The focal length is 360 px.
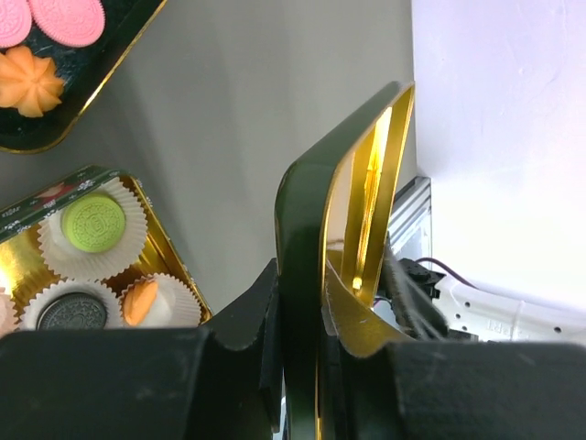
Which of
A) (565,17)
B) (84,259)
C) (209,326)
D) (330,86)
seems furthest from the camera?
(565,17)

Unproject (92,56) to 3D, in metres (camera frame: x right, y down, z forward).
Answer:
(-0.152, -0.121, 0.262)

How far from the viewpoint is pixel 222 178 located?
0.378 metres

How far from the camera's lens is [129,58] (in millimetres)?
284

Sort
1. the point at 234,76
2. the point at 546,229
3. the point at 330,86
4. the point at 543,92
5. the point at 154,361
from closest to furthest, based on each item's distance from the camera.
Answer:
the point at 154,361 < the point at 234,76 < the point at 330,86 < the point at 543,92 < the point at 546,229

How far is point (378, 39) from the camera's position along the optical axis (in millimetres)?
550

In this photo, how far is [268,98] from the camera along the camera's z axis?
0.405 metres

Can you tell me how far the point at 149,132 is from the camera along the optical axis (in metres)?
0.309

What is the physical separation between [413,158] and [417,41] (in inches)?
8.93

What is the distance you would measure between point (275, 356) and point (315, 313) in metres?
0.019

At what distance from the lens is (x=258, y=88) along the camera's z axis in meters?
0.391

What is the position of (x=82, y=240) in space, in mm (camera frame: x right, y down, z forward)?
(-163, 15, 270)

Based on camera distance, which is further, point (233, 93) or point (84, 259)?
point (233, 93)

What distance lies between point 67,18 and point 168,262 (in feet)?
0.637

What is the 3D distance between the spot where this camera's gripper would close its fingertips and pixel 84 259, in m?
0.201

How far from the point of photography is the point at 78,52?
255mm

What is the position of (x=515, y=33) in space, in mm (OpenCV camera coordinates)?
(357, -307, 581)

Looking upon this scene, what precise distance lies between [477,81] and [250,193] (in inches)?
19.77

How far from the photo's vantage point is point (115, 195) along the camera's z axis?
0.281 m

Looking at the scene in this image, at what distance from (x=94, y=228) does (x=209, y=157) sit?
130 mm

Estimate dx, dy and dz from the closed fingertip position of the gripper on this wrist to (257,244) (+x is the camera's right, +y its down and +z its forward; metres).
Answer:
(-0.050, 0.010, 0.288)

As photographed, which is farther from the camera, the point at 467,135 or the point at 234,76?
the point at 467,135

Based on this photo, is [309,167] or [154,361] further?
[309,167]

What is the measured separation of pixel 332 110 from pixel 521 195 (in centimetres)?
44.7

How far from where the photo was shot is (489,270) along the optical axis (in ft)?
2.696

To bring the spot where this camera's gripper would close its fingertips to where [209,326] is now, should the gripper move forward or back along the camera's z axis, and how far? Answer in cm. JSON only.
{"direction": "back", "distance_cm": 6.9}

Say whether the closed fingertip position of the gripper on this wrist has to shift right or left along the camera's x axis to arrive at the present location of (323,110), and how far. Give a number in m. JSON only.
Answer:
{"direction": "right", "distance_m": 0.034}
